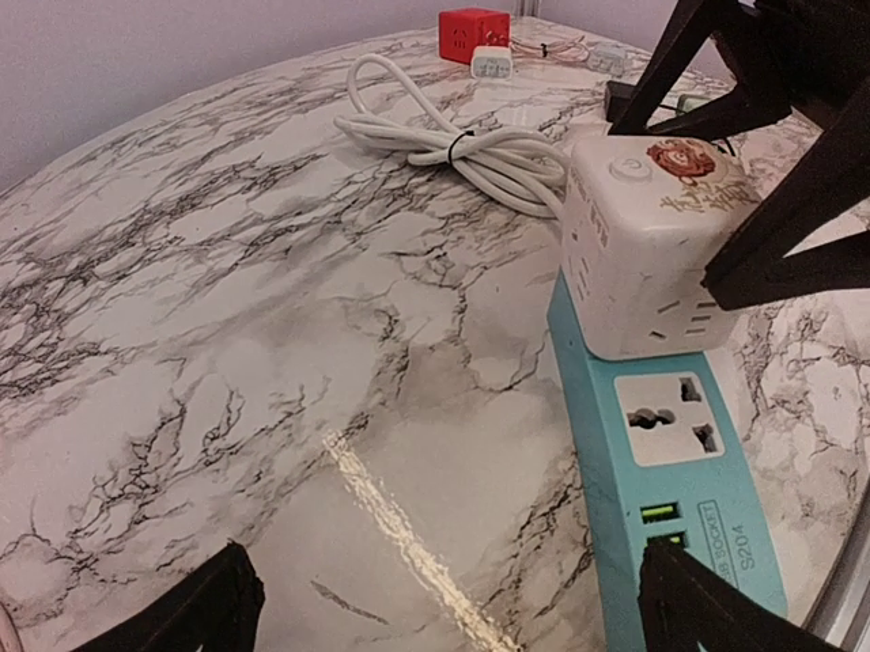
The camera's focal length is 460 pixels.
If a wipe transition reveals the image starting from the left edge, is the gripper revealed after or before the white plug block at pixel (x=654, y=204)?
Before.
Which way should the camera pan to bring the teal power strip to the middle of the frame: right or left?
Right.
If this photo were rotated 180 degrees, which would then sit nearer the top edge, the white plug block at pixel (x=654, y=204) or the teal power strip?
The teal power strip.
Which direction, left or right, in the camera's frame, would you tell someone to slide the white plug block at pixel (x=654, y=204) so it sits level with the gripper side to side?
Left.
